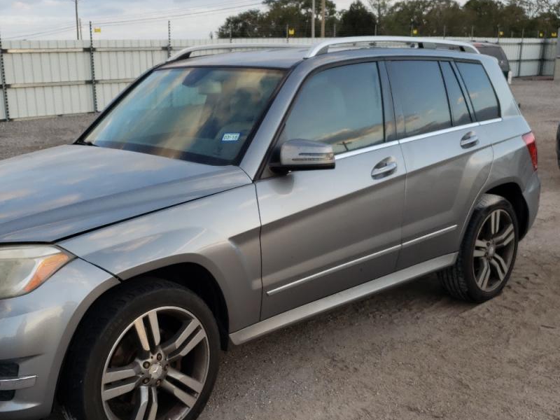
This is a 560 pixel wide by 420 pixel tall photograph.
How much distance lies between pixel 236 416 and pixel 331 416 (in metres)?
0.48

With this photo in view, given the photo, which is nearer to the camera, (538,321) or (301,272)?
(301,272)

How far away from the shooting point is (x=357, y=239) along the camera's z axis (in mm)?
3905

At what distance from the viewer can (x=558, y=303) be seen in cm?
514

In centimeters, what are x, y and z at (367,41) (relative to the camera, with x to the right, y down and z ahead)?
(52, -101, 432)

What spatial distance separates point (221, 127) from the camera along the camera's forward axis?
3718 mm

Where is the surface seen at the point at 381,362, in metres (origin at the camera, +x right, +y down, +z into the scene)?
(0.59, 0.90, 4.14)

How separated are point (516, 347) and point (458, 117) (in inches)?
59.9

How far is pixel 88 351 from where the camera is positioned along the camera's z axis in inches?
109

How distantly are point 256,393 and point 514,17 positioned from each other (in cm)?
8012

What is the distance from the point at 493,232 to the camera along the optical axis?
4.98 metres

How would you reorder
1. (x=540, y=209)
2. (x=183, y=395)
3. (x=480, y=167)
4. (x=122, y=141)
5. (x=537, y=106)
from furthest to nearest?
(x=537, y=106)
(x=540, y=209)
(x=480, y=167)
(x=122, y=141)
(x=183, y=395)

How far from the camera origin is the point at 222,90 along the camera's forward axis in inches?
154

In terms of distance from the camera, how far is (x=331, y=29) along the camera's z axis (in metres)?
70.5

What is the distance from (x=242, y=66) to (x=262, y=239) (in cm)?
116

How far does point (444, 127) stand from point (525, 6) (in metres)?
80.7

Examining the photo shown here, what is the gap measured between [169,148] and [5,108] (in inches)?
694

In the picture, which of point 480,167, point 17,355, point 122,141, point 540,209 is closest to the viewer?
point 17,355

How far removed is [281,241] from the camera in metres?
3.48

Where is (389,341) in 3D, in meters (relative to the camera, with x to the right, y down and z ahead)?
(0.69, 0.83, 4.45)

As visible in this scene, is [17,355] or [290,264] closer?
[17,355]

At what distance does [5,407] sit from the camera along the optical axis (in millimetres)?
2667

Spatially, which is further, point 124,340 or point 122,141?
point 122,141
